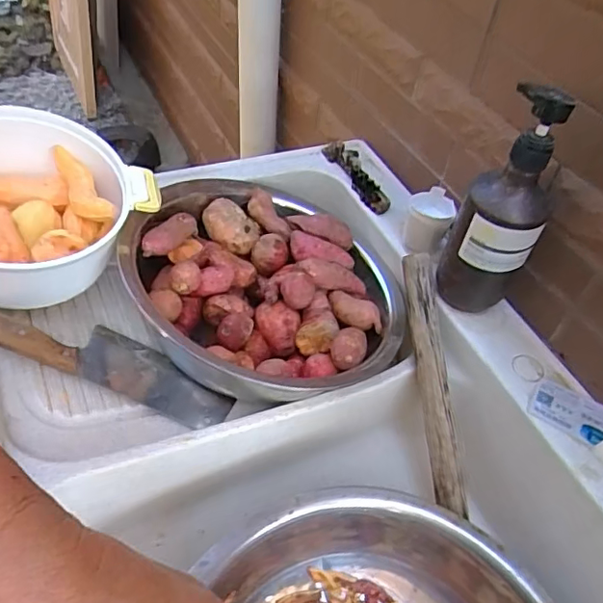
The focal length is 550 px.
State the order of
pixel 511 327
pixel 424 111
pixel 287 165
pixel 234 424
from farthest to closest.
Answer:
pixel 287 165 > pixel 424 111 > pixel 511 327 > pixel 234 424

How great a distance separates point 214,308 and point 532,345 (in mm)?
367

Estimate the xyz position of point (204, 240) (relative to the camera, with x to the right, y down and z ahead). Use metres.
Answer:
(-0.124, -0.079, 0.707)

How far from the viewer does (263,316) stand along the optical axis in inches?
26.17

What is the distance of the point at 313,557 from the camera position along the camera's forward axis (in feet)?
1.969

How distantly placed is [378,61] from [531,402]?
0.512 m

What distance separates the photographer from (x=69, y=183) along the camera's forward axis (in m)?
0.631

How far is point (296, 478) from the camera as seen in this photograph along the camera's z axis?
69.3 centimetres

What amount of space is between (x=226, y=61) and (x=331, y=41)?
60.6 cm

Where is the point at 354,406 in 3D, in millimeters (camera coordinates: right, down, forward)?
(63, 124, 649)

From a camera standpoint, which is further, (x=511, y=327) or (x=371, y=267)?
(x=371, y=267)

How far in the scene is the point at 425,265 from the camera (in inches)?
25.33

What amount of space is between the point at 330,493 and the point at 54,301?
14.21 inches

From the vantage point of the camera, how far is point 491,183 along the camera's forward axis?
54.9 cm

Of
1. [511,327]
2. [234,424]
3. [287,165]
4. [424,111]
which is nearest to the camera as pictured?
[234,424]

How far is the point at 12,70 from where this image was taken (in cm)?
245.7

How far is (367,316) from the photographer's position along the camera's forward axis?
0.671 m

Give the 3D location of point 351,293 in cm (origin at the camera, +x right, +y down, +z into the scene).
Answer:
(6.4, -1.0, 70.5)

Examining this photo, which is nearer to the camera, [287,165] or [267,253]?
[267,253]

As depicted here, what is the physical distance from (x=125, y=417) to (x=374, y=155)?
1.702 ft

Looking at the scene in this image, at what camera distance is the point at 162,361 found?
621mm

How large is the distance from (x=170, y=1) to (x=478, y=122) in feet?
4.498

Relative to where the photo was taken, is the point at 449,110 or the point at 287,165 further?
the point at 287,165
